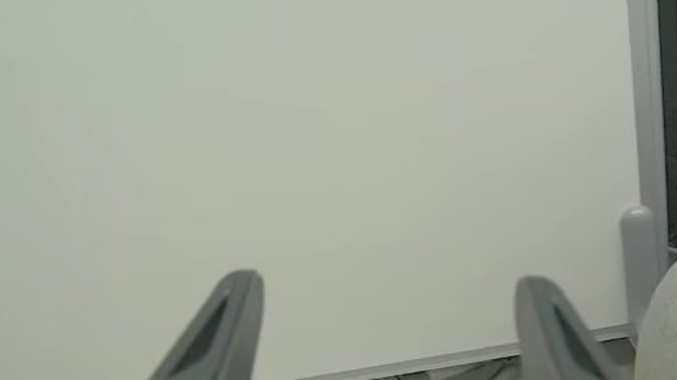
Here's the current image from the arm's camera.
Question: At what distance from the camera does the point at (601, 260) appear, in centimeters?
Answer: approx. 76.2 centimeters

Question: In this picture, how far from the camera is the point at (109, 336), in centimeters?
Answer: approx. 88.5 centimeters

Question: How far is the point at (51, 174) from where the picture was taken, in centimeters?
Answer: approx. 80.7 centimeters

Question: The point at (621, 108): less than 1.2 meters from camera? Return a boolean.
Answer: true

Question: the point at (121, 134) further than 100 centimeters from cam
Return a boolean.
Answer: false

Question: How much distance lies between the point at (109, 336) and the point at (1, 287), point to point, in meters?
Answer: approx. 0.151 meters

